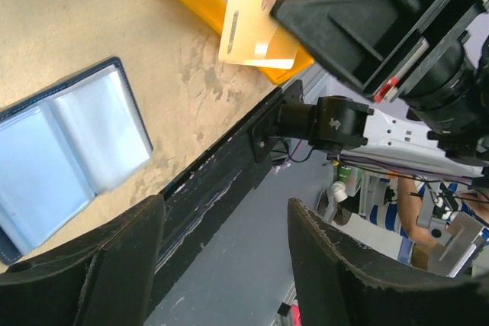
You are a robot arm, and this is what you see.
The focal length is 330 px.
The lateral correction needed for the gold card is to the right.
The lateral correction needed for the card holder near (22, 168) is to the left.
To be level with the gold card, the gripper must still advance 4.3 inches.
